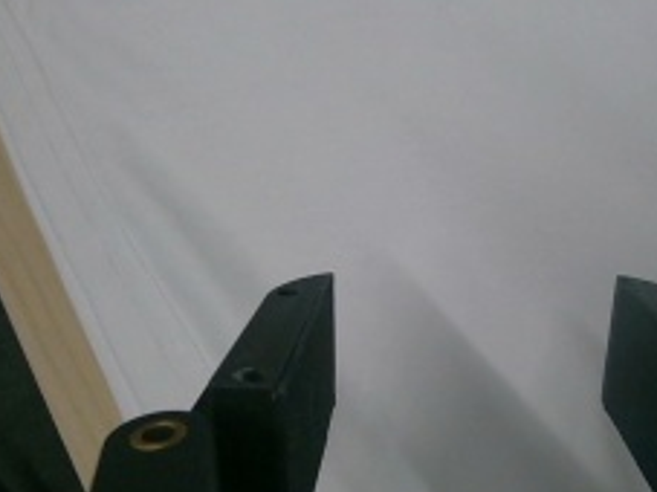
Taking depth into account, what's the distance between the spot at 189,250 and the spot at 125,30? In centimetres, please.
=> 9.8 centimetres.
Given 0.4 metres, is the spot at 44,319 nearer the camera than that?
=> Yes.
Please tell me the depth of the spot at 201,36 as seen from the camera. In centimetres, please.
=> 20.7 centimetres.
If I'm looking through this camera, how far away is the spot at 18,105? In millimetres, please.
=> 240 millimetres.
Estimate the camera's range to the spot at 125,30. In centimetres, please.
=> 22.8 centimetres.
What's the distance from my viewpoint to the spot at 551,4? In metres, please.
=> 0.148 metres.
